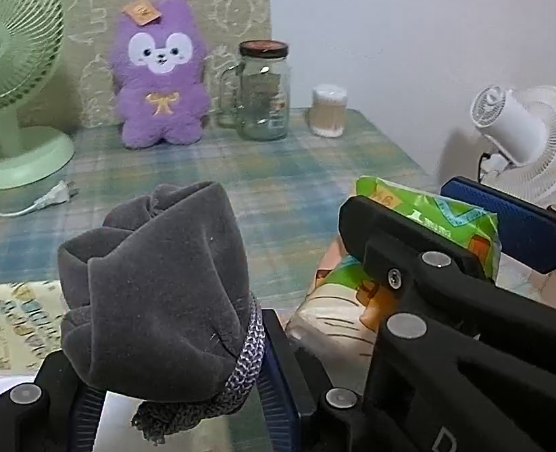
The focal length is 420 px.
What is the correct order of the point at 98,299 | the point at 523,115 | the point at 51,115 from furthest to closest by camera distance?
the point at 523,115, the point at 51,115, the point at 98,299

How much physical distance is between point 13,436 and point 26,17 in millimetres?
461

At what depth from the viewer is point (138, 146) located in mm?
574

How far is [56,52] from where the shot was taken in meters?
0.421

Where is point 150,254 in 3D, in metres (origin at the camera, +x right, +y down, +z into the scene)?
(-0.027, 0.006, 0.084)

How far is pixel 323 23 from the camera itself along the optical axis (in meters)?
0.659

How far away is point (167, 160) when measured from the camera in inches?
21.65

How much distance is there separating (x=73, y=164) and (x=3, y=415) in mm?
540

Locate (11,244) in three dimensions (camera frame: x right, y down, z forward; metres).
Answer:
(-0.285, 0.023, 0.384)

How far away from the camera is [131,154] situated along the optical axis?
56.1 centimetres

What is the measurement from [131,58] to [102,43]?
89mm

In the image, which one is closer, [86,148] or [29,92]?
[29,92]

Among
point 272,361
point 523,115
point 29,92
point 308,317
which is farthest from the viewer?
point 523,115

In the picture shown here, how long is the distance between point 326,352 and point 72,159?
539mm

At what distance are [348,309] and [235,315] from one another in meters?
0.038

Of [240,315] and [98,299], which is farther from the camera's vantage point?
[240,315]

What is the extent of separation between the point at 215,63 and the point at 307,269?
412 millimetres

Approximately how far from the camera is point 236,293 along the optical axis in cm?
10.4

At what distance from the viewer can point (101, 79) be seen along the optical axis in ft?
1.947

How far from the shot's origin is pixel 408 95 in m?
0.796

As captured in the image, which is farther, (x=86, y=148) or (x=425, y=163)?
(x=425, y=163)

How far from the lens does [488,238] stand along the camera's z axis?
0.128 metres

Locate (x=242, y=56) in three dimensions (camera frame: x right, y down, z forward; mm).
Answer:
(-43, -240, 557)
